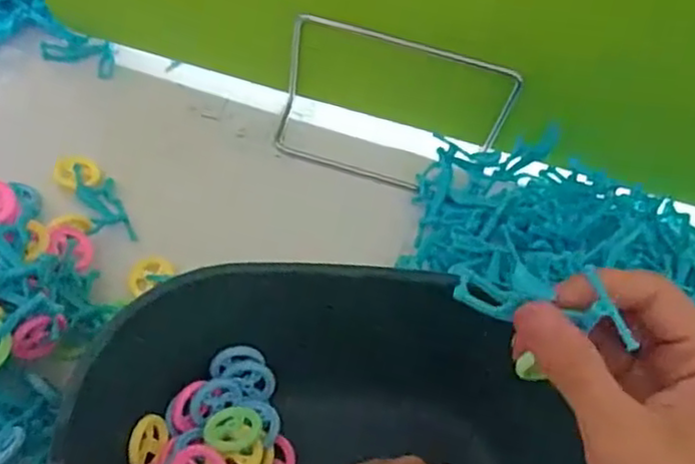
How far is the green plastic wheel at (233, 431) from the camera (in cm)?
34.0
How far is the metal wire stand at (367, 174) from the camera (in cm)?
43.9
